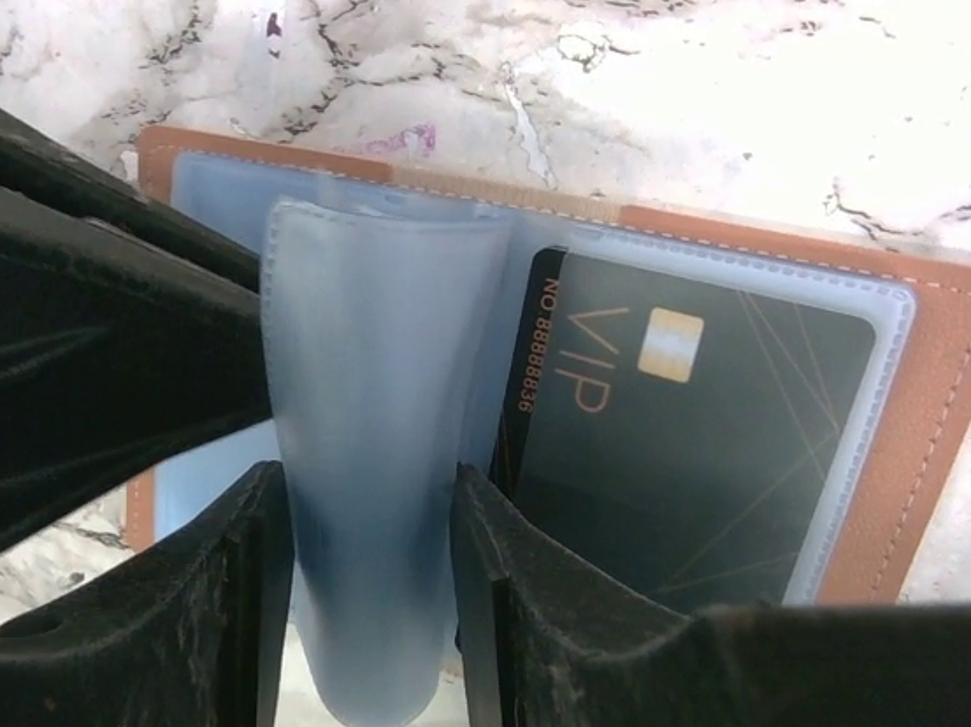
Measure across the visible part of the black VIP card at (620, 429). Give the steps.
Actual size ≈ 5.3 cm
Opposite edges: (506, 403), (825, 476)
Size in the image = √((825 − 506)² + (476 − 403)²) = 327 px
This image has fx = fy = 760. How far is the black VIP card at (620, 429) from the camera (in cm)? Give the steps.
Depth = focal length × actual size ÷ size in the image = 760 × 5.3 ÷ 327 = 12.3 cm
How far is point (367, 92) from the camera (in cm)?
14.6
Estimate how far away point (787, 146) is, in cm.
12.1
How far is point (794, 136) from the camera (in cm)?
12.0
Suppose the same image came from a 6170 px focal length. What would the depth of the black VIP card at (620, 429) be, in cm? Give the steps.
Depth = focal length × actual size ÷ size in the image = 6170 × 5.3 ÷ 327 = 100.0 cm
